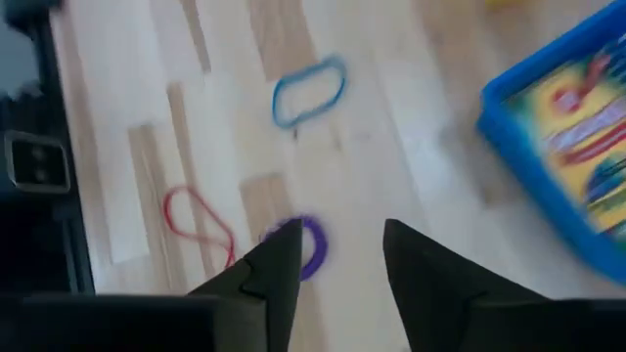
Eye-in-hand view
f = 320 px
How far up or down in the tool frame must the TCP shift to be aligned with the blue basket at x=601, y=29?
The gripper's vertical error to the blue basket at x=601, y=29, expressed in its own frame, is 0.072 metres up.
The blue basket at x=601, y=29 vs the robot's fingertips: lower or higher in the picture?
In the picture, the blue basket at x=601, y=29 appears higher than the robot's fingertips.
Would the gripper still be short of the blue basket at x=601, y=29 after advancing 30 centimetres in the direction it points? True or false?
false
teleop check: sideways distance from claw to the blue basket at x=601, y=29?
Roughly 0.172 metres to the right for the blue basket at x=601, y=29.
